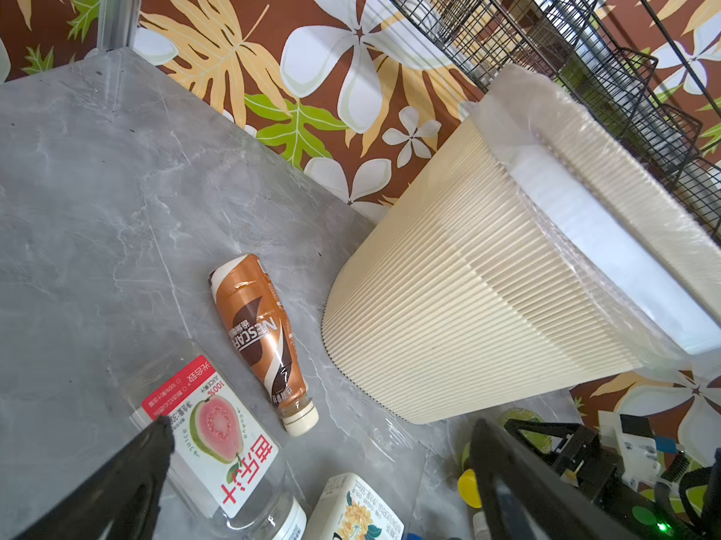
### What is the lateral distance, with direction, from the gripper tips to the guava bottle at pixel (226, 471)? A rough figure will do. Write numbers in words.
left: sixty-two millimetres

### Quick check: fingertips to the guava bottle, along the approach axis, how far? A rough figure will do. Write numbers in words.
sixty millimetres

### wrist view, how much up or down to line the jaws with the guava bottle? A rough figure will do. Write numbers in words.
down: one hundred seventeen millimetres

